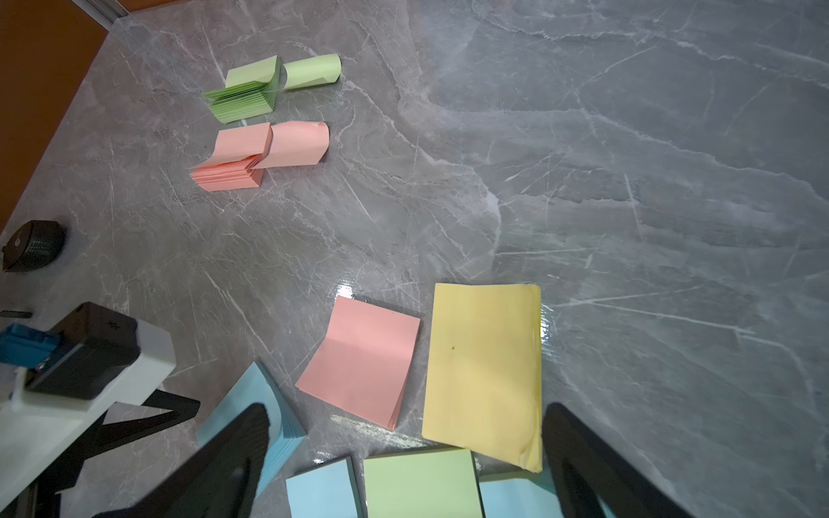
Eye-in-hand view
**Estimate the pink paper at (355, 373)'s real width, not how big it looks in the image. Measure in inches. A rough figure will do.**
3

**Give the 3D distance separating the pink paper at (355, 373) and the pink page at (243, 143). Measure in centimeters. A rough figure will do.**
29

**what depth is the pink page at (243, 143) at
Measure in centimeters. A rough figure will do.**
34

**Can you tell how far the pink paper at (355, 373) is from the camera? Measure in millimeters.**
222

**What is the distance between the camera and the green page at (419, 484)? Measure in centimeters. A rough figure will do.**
19

